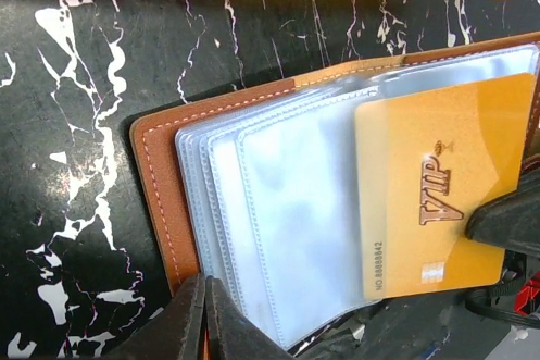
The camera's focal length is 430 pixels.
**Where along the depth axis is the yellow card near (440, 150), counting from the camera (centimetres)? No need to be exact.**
14 cm.

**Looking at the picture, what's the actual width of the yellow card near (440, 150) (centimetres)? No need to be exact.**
6 cm.

